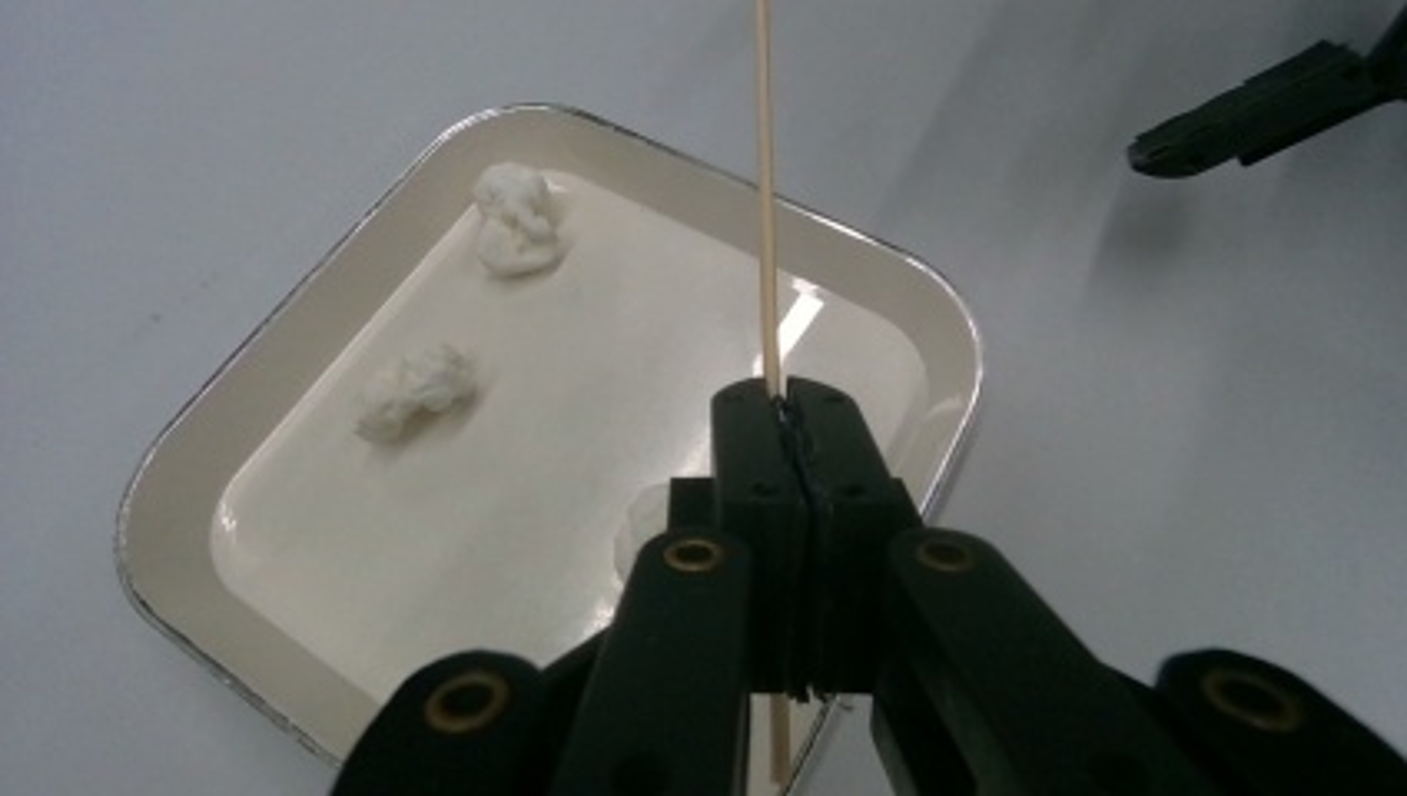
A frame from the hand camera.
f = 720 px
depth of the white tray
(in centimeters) The distance between the lens and the white tray is 16.1 centimeters.
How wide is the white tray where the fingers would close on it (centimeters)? A grasp on the white tray requires a jaw opening of about 9.7 centimeters.
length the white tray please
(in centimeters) The overall length of the white tray works out to 15.1 centimeters.
